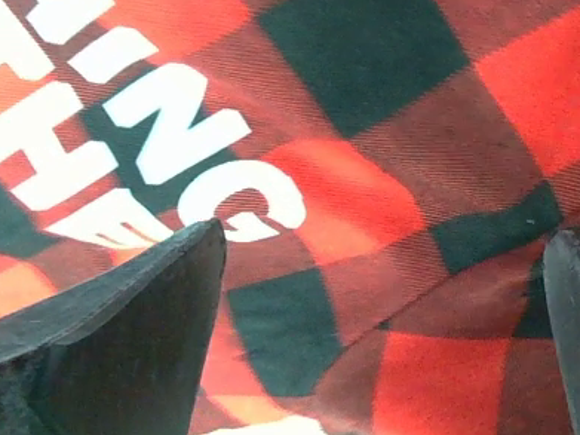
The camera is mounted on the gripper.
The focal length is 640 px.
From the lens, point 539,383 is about 0.146 meters away.
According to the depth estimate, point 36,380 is 0.082 meters from the camera.
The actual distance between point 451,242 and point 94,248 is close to 0.127 meters.
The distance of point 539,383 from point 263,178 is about 0.091 meters.
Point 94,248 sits 0.236 meters from the camera.
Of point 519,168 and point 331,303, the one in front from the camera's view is point 519,168.
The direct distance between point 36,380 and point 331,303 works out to 0.122 meters.
